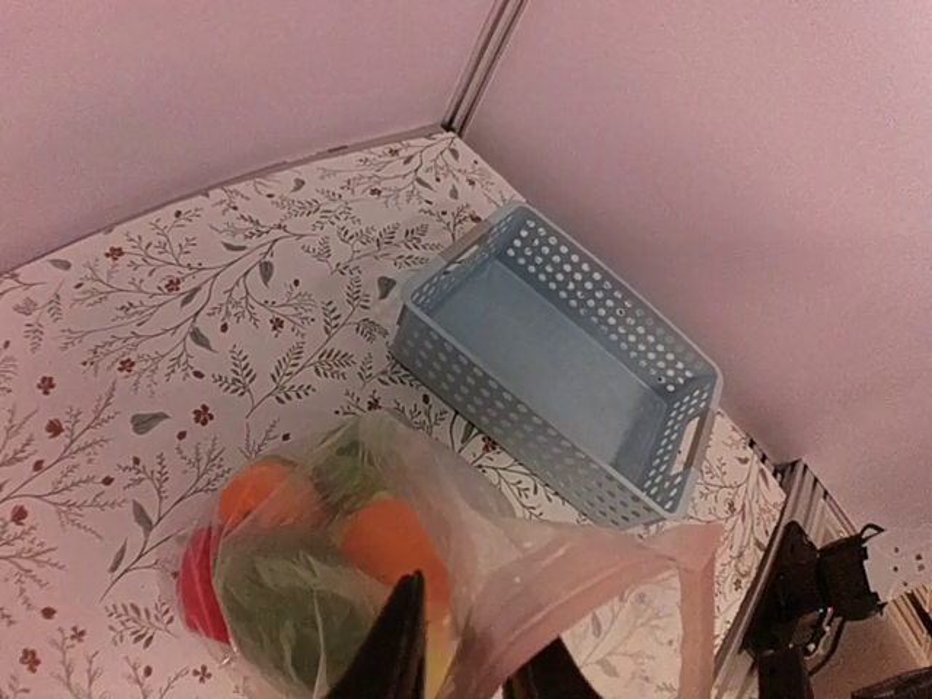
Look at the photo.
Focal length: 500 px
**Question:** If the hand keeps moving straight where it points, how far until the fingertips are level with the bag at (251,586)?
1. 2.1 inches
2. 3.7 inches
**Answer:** 2. 3.7 inches

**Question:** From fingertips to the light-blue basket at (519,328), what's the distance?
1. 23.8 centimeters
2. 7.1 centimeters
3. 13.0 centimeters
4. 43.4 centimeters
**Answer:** 4. 43.4 centimeters

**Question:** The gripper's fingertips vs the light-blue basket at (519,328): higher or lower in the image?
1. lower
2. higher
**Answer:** 1. lower

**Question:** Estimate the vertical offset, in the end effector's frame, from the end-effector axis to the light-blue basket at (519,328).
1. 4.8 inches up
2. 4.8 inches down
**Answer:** 2. 4.8 inches down

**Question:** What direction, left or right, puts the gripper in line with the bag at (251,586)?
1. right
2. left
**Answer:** 2. left

